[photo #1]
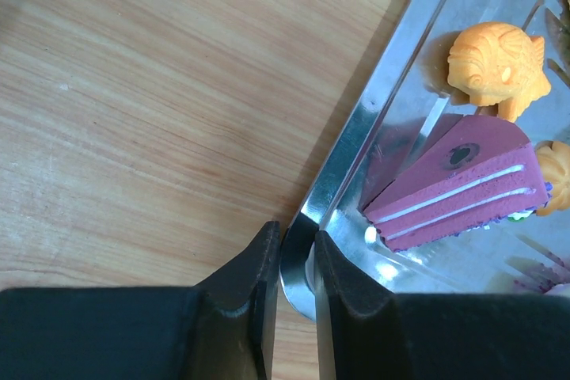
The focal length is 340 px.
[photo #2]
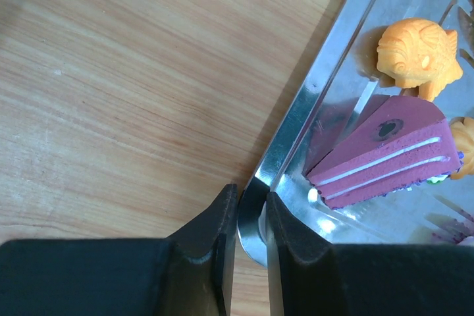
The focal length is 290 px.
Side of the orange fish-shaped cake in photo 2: right.
